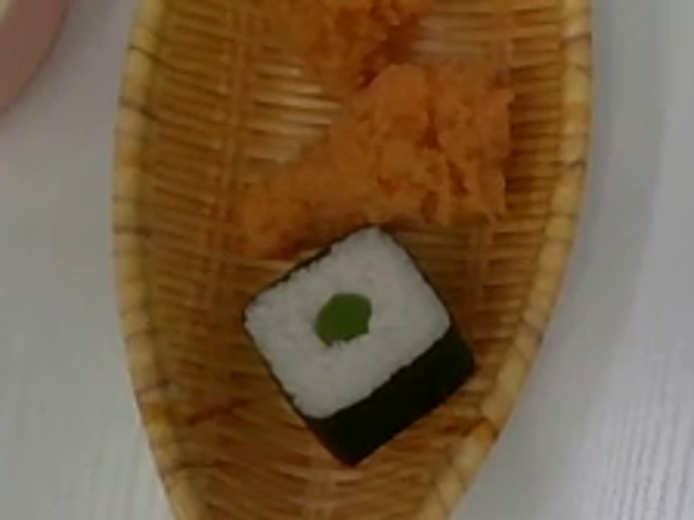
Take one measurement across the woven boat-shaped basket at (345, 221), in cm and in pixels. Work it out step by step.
Real size ≈ 10.5 cm
Endpoints: (116, 221), (574, 221)
Apparent size = 574 − 116 = 458 px
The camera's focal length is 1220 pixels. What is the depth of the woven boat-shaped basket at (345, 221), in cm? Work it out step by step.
Depth = focal length × real size / apparent size = 1220 × 10.5 / 458 = 28.0 cm
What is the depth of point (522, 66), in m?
0.286
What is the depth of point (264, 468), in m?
0.286
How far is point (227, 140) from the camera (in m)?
0.296
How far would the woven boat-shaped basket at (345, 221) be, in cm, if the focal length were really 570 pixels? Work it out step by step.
Depth = focal length × real size / apparent size = 570 × 10.5 / 458 = 13.1 cm
